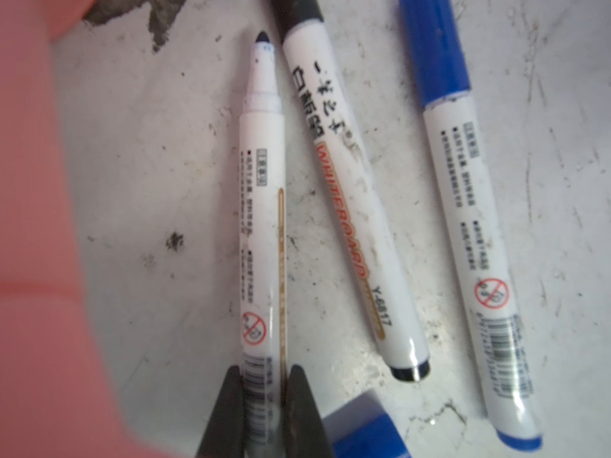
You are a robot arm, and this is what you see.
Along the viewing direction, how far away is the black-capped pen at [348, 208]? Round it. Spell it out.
nine centimetres
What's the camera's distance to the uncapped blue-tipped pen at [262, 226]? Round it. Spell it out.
eight centimetres
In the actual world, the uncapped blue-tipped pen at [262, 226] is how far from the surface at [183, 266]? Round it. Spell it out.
three centimetres
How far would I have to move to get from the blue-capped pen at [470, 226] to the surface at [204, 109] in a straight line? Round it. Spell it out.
nine centimetres
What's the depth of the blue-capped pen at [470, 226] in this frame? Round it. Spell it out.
ten centimetres
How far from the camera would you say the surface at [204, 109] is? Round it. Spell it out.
nine centimetres
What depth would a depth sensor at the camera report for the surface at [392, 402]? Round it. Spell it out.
eleven centimetres
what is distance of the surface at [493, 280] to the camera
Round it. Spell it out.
ten centimetres
